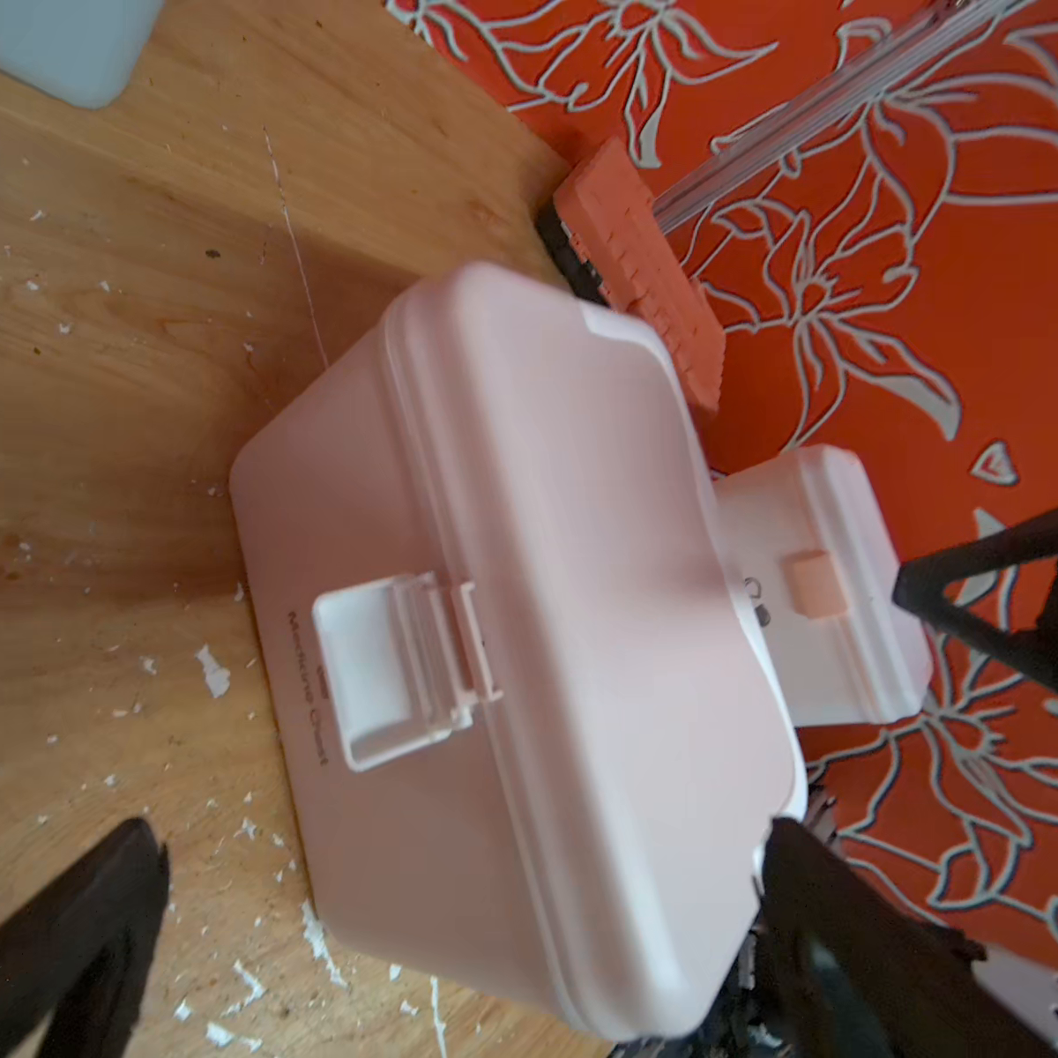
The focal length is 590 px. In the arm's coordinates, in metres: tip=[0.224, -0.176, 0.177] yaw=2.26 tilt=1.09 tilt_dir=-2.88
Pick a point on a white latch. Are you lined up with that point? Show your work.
White latch: pixel (399, 629)
Going straight down, the gripper lands at: (180, 842)
Gap right in the image: about 0.015 m
Gap up in the image: about 0.047 m
Image right, in the arm's axes = (cos(yaw), sin(yaw)) = (cos(2.26), sin(2.26)) = (-0.636, 0.772)
Image up, in the arm's axes = (-sin(yaw), cos(yaw)) = (-0.772, -0.636)
Move = gap right * image right + gap up * image up = 0.015 * (-0.636, 0.772) + 0.047 * (-0.772, -0.636) = (-0.046, -0.018) m
Goal = tip + move = (0.224, -0.176) + (-0.046, -0.018) = (0.178, -0.194) m
Distance to move = sqrt((-0.046)^2 + (-0.018)^2) = 0.049 m
Lined up (within 0.02 m)? 0.049 >= 0.02, so no
